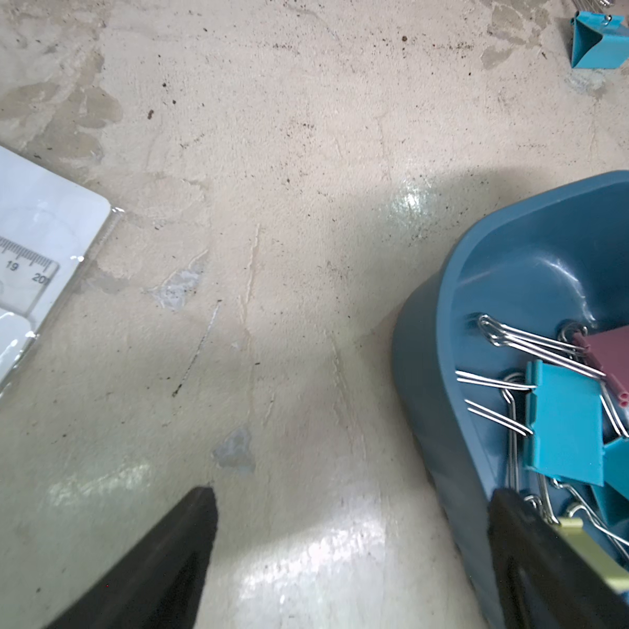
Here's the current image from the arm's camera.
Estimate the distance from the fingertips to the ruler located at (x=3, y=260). roughly 5.8 in
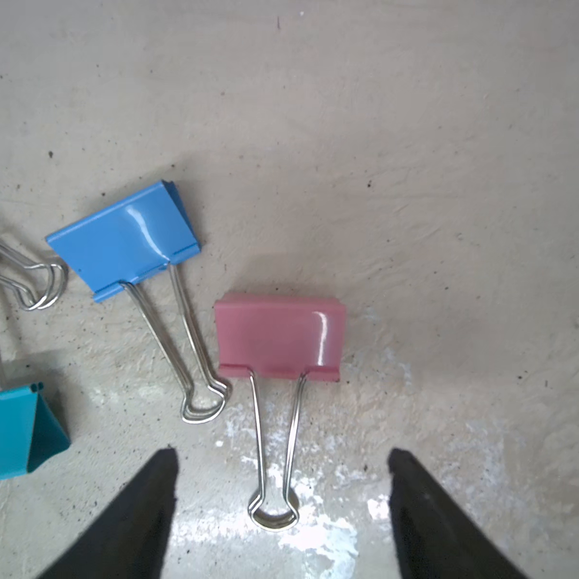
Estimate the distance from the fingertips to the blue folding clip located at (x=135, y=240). roughly 4.0 in
